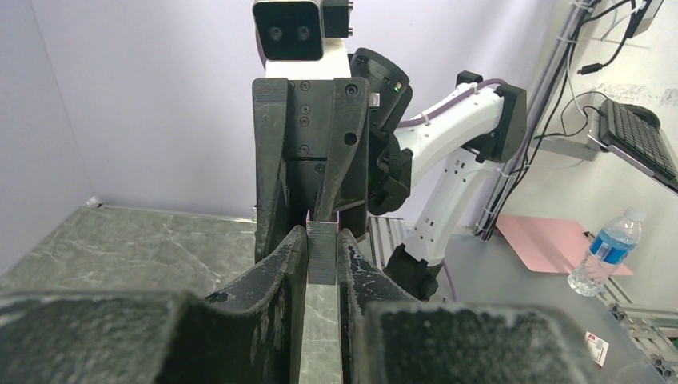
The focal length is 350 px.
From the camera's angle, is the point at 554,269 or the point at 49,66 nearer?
the point at 49,66

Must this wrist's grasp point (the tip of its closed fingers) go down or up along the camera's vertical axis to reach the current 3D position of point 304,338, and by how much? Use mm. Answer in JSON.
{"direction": "down", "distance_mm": 233}

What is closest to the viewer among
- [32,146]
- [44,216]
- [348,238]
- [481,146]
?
[348,238]

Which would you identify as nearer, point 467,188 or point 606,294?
point 467,188

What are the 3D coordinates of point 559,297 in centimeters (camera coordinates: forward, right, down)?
(75.6, 48.9, 22.8)

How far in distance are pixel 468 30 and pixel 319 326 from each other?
630mm

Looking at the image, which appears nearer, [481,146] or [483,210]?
[481,146]

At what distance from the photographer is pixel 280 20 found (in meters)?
0.212

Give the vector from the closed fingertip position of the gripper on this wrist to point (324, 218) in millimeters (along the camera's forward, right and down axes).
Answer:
(19, -1, -5)

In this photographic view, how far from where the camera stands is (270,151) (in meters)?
0.192

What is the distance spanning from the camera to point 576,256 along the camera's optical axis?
2.882 feet

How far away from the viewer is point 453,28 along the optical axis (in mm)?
665

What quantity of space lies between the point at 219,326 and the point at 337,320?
2.075ft

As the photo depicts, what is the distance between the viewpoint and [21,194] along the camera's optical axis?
0.661m

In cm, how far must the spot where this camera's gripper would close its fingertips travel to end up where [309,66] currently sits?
13.0

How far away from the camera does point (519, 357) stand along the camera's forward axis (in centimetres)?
3.1

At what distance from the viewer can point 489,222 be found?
87.7 cm

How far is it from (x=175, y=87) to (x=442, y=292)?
0.709 meters

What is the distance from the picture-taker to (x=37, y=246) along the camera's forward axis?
2.303 feet

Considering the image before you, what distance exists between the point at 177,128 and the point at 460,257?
719 millimetres

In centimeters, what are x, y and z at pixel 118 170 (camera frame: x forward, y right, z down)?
(83.3, -53.4, -5.9)

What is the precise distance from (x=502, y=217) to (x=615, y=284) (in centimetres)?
29.4

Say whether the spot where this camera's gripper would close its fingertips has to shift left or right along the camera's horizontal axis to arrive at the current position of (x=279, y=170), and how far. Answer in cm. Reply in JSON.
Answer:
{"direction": "left", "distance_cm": 2.5}

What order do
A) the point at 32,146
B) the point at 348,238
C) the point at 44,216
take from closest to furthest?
1. the point at 348,238
2. the point at 32,146
3. the point at 44,216

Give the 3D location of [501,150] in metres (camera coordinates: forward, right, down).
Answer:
(0.476, 0.227, -0.060)

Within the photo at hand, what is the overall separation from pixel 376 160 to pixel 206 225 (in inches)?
23.99

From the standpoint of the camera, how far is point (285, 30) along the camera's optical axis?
8.52 inches
